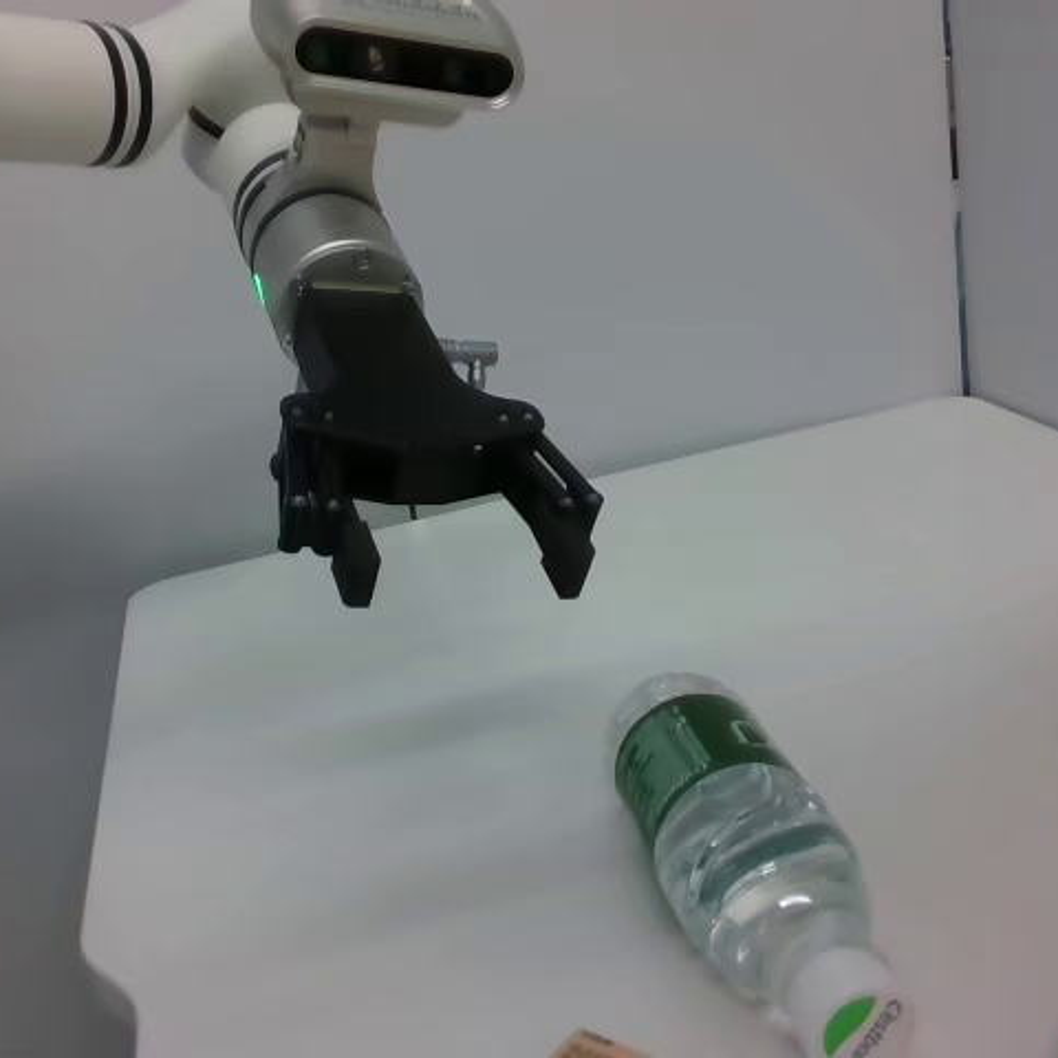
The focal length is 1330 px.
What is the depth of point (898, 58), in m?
0.867
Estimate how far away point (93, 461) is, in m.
0.861
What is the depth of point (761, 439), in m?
0.942
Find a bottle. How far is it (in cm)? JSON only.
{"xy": [739, 849], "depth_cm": 41.9}
